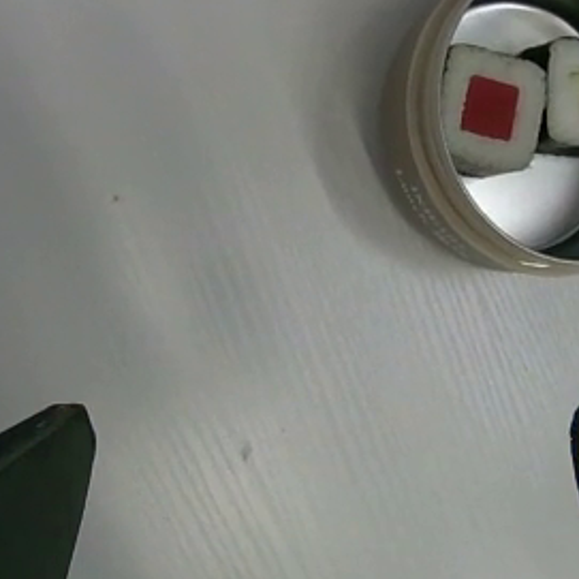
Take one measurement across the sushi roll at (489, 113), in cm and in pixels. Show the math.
Actual size: about 4.4 cm
Endpoints: (478, 176), (500, 54)
Size in the image = sqrt((500 - 478)^2 + (176 - 54)^2) = 124 px
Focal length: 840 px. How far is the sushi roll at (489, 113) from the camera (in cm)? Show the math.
Distance from the camera = focal length * actual size / size in the image = 840 * 4.4 / 124 = 29.8 cm
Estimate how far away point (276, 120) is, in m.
0.310
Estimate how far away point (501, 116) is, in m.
0.302
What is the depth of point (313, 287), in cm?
31.8
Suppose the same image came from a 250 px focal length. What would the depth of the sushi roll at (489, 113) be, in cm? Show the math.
Distance from the camera = focal length * actual size / size in the image = 250 * 4.4 / 124 = 8.9 cm
